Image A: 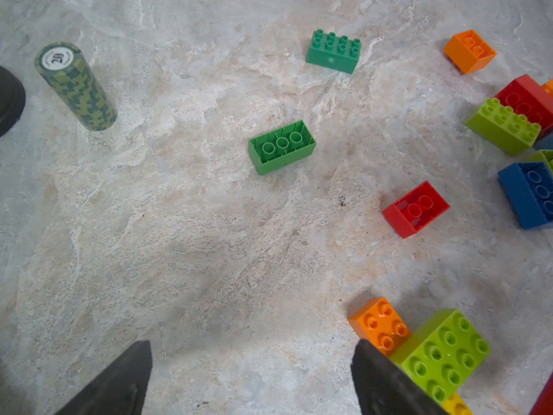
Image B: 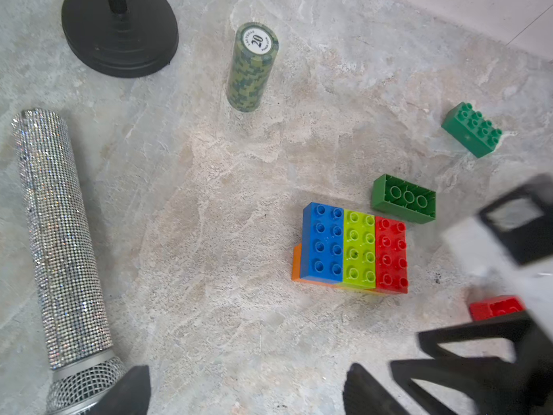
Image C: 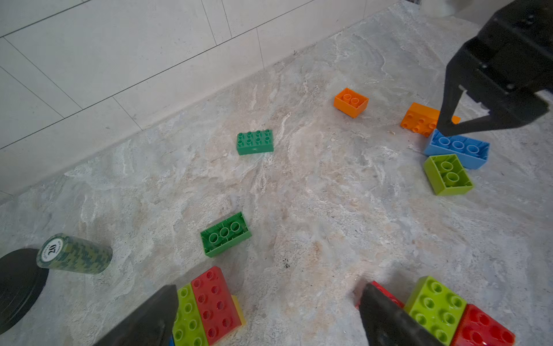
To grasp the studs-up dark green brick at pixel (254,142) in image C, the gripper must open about four centimetres.
